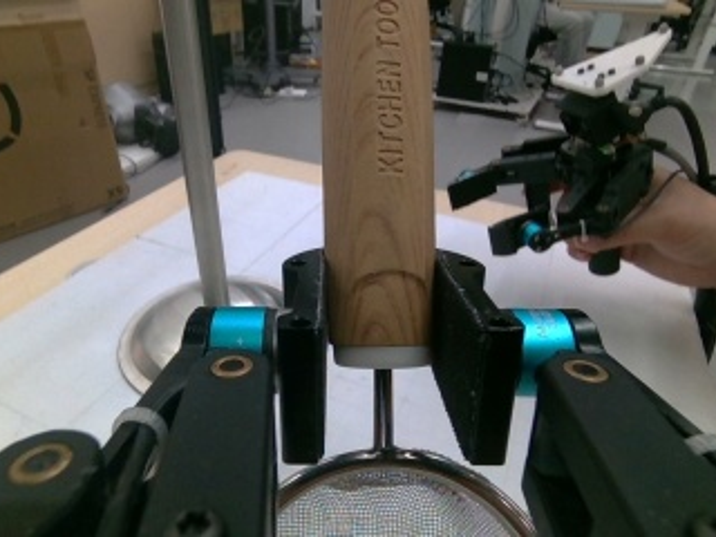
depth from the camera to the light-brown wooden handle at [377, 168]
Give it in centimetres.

Roughly 9.6cm.

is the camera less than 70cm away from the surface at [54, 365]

yes

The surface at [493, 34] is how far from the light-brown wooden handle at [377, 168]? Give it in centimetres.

Best guess: 360.7cm.

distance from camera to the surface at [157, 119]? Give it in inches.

The camera is 89.5in from the surface at [157, 119].

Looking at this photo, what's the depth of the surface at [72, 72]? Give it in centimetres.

The camera is 158.6cm from the surface at [72, 72].

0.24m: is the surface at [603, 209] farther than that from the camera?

yes

